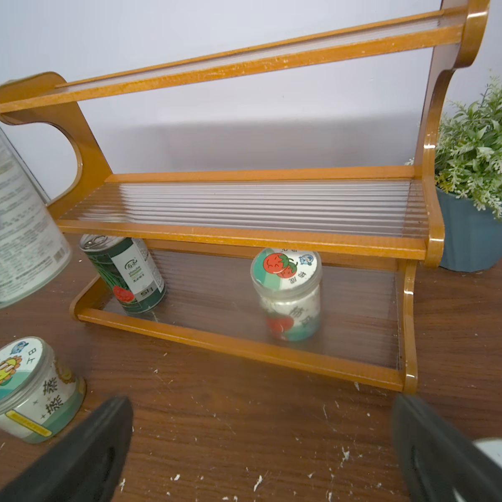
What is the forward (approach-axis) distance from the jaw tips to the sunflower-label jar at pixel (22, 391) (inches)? About 5.5 inches.
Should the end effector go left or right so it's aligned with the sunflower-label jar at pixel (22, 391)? Left!
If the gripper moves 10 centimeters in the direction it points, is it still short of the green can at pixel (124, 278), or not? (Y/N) Y.
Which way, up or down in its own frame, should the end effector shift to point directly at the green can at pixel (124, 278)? It's down in the gripper's frame.
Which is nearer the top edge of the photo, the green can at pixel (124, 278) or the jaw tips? The green can at pixel (124, 278) is closer to the top edge than the jaw tips.
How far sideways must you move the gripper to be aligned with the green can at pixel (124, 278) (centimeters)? Should be 18.0 centimeters left.
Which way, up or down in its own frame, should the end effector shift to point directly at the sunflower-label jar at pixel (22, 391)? It's down.
